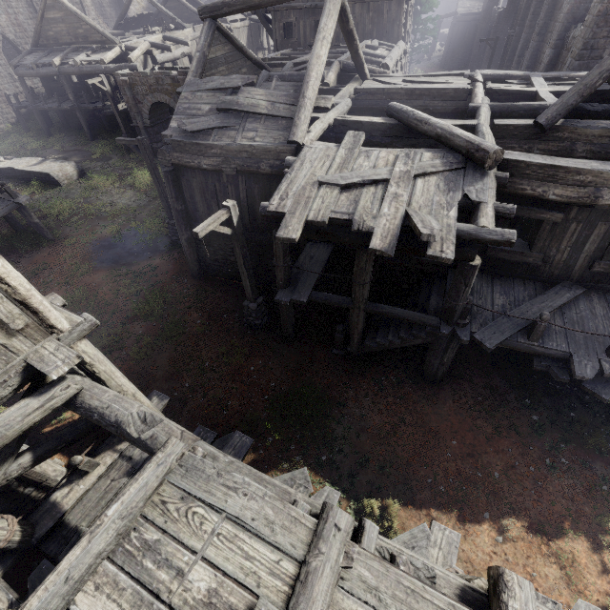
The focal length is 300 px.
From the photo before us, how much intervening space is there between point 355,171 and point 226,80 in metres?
5.82

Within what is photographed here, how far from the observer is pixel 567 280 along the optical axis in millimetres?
8125

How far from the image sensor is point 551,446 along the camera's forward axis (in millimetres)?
7742

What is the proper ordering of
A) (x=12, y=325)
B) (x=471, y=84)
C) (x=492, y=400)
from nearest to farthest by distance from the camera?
(x=12, y=325)
(x=492, y=400)
(x=471, y=84)

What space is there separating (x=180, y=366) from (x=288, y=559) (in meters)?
8.16

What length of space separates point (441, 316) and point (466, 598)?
18.2 ft

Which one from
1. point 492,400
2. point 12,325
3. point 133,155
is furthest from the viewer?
point 133,155

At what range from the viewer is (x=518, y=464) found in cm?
756

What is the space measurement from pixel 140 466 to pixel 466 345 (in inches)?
389

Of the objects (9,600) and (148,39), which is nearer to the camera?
(9,600)

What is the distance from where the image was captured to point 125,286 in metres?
13.1

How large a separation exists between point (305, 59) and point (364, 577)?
1958cm

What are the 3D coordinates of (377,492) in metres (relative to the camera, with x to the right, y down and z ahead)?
(1.78, 4.57, 7.45)

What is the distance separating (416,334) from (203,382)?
264 inches

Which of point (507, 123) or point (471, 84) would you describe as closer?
point (507, 123)

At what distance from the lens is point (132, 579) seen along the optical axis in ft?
10.0

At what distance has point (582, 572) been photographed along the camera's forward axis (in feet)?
20.1

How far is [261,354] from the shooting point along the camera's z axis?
10477mm

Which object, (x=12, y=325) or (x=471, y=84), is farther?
(x=471, y=84)

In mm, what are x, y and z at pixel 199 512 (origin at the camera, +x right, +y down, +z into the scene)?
(-1230, 2420, 3561)

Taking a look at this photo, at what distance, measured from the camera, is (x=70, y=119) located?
27578 mm

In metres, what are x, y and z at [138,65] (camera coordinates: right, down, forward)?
(-11.46, -16.52, 21.02)

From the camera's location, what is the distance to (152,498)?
3.66 metres
